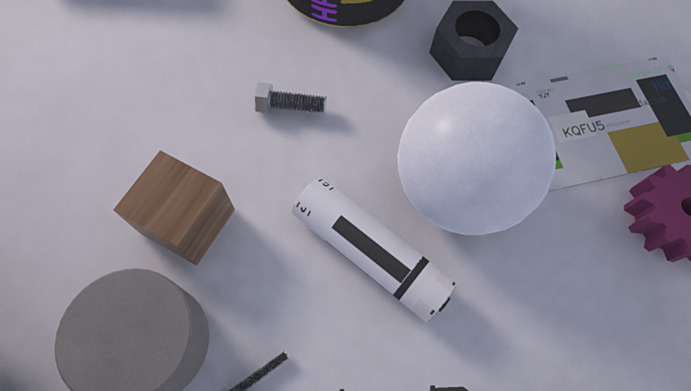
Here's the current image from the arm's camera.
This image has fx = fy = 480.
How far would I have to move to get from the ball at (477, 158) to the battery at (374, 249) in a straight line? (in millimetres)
49
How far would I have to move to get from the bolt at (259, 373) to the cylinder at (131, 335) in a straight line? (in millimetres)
45
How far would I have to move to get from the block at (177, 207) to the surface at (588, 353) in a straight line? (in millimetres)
158
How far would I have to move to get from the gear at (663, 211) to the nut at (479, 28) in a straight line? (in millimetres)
112
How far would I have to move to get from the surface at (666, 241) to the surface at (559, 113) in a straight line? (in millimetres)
69
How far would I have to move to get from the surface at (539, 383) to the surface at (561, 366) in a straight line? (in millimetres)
11
